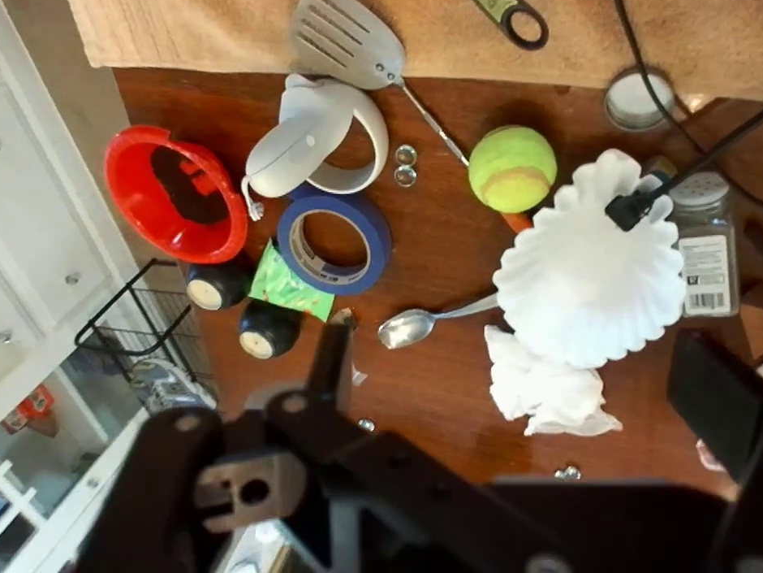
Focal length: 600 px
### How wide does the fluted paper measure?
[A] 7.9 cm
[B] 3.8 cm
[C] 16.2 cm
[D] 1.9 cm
[C]

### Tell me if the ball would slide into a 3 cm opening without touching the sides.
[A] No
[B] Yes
[A]

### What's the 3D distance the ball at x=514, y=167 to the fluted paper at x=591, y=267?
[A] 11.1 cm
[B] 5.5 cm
[A]

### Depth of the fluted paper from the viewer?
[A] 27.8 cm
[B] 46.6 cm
[B]

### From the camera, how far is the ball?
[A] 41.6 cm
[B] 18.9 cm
[A]

